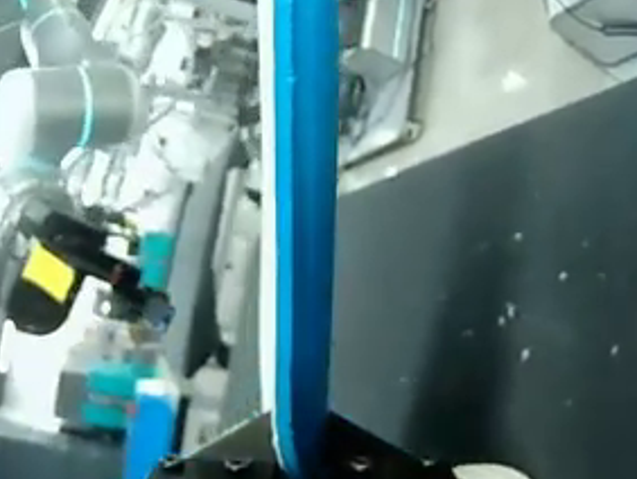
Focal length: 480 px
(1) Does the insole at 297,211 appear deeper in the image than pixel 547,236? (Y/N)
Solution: N.
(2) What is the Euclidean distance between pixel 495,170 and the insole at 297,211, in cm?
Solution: Just about 21.4 cm.
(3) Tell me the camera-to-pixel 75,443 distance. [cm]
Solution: 159.1 cm or so.
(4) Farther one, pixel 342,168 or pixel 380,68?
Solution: Pixel 342,168 is the more distant one.
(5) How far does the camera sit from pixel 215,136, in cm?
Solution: Its depth is about 403.5 cm.
